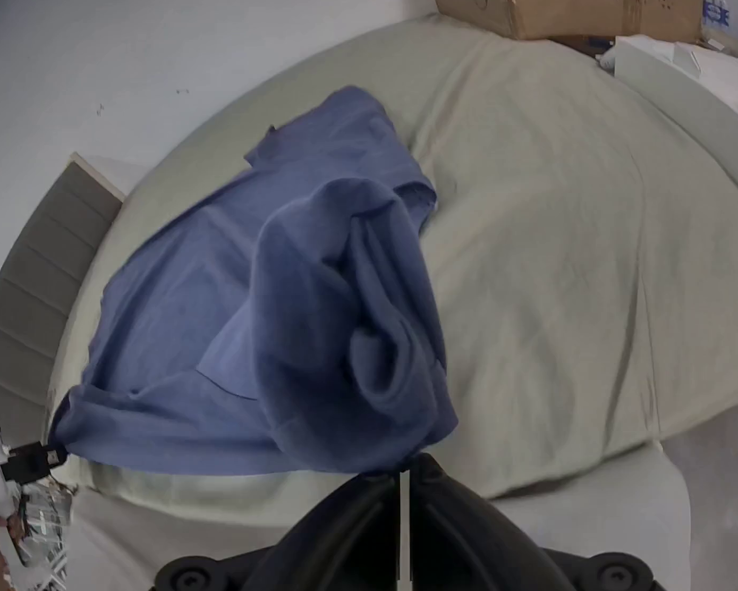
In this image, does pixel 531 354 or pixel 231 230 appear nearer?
pixel 531 354

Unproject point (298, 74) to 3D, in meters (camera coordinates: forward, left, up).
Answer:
(0.683, 0.206, 0.605)

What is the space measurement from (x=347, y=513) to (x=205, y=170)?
0.637 m

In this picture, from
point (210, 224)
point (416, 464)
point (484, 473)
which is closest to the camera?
point (416, 464)

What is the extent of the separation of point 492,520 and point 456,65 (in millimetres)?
511

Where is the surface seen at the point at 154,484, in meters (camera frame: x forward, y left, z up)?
(0.204, 0.211, -0.169)

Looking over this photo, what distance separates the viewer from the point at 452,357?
0.515 ft

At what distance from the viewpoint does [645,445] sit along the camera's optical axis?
9.1 cm

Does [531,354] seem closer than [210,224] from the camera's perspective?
Yes

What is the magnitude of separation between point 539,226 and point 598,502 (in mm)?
167

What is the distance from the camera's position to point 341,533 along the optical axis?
0.057 m

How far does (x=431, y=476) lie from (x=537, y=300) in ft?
0.394

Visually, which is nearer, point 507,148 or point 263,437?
point 263,437

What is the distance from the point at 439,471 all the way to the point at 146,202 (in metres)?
0.946

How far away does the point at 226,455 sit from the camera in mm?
184

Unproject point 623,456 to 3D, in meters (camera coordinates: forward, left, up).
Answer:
(0.094, -0.120, -0.074)

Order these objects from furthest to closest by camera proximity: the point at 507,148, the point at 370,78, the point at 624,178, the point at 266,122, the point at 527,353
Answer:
the point at 266,122 → the point at 370,78 → the point at 507,148 → the point at 624,178 → the point at 527,353

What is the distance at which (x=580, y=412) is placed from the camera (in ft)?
0.377

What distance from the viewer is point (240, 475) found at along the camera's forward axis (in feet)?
0.578

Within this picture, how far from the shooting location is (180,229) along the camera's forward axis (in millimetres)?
392

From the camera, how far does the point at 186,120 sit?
94.6 cm

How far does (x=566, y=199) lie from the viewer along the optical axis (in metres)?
0.178

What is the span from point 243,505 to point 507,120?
395 mm
